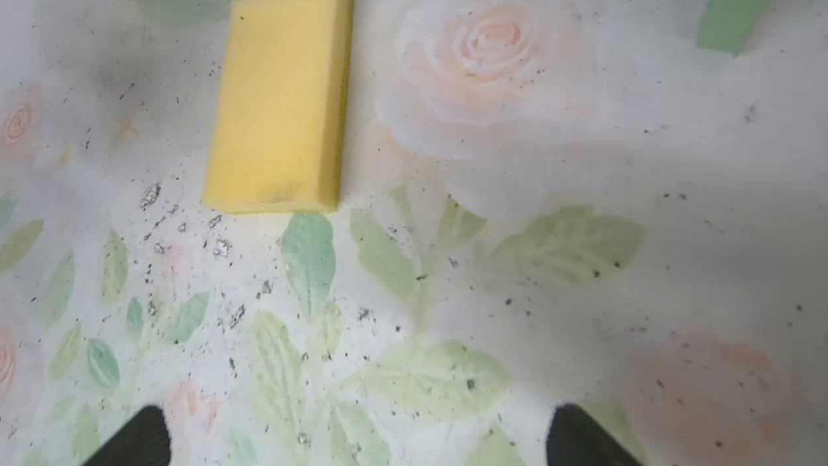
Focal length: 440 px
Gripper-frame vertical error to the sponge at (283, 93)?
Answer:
up: 2.1 centimeters
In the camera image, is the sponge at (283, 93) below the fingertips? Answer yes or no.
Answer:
no
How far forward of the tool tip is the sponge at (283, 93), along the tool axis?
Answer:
15.9 centimeters
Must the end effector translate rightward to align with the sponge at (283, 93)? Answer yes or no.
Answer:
no
